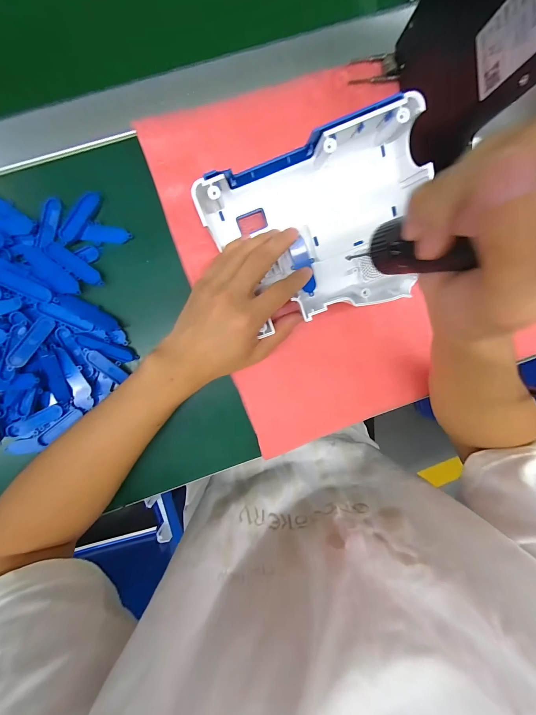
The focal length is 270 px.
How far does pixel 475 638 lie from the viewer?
16.8 centimetres

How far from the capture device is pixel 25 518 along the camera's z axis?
0.740ft

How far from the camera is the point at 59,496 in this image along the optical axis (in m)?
0.236

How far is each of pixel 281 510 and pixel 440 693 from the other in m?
0.185

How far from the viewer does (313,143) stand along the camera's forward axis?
220 millimetres

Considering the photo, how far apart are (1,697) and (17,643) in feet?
0.076

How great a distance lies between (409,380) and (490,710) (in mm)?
226

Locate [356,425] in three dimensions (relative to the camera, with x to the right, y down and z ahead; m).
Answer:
(0.152, 0.117, 0.466)

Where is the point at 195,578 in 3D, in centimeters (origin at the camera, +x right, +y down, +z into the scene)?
(-5.7, 17.5, 21.6)

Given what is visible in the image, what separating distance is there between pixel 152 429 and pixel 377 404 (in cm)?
23.8

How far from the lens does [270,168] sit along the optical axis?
235mm

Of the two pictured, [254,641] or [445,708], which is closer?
[445,708]

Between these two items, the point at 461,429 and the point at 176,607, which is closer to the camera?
the point at 176,607

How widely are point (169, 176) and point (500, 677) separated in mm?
418

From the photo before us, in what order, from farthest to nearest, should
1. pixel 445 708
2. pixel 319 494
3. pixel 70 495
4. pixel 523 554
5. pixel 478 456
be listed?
pixel 319 494 → pixel 478 456 → pixel 70 495 → pixel 523 554 → pixel 445 708

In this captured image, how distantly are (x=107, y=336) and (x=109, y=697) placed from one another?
24.7cm

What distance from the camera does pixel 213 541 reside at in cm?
24.9

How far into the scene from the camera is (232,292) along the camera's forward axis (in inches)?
8.57

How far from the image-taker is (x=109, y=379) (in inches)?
10.80

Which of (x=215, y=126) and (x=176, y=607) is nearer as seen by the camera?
(x=176, y=607)

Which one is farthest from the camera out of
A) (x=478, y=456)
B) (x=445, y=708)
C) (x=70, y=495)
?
(x=478, y=456)

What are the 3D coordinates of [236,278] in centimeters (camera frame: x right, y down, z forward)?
(-2.5, -6.3, 22.0)

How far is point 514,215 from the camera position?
0.283 feet
